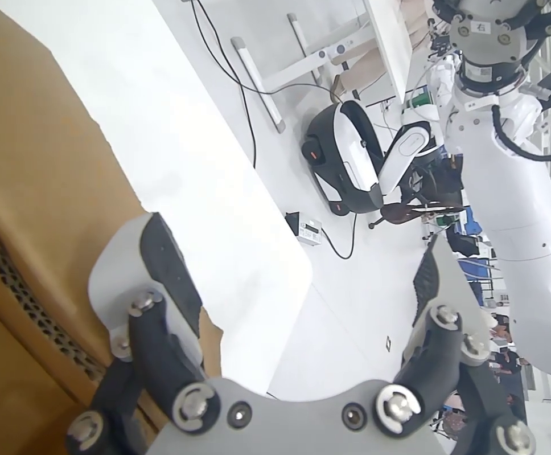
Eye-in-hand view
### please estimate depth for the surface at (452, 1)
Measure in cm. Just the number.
21.7

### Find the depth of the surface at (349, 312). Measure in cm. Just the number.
199.0

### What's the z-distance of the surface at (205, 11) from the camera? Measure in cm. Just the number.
119.2

